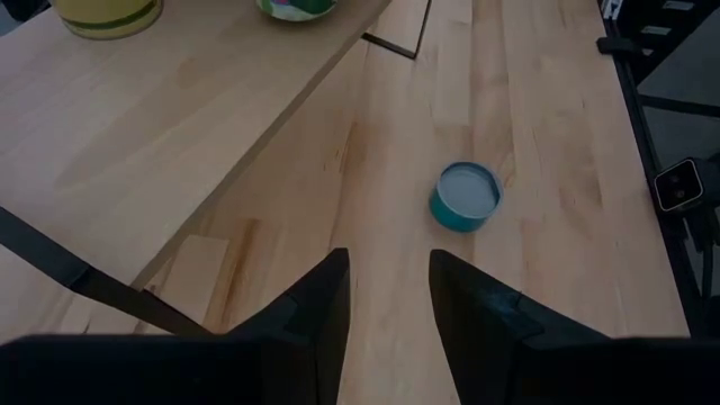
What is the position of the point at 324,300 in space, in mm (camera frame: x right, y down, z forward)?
(-7, 19, 71)

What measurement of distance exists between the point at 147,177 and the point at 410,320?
0.224 m

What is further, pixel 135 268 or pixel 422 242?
pixel 422 242

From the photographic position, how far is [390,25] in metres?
0.490

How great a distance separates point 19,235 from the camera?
146 millimetres

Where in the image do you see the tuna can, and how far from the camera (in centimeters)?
(465, 194), 34.7 centimeters

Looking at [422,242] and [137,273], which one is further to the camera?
[422,242]

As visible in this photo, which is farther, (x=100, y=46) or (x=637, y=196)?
(x=637, y=196)

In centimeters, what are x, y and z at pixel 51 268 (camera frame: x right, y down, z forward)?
(-12.2, 2.4, 14.1)

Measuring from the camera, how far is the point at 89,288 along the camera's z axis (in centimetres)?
14.7

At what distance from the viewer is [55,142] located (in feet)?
0.639

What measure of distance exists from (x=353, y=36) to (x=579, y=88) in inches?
13.68

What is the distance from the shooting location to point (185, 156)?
0.647 ft

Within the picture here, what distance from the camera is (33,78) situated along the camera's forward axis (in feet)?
0.714

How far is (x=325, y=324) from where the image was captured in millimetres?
65

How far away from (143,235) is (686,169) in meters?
0.461

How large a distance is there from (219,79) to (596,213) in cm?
37.5

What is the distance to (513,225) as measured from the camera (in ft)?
1.184
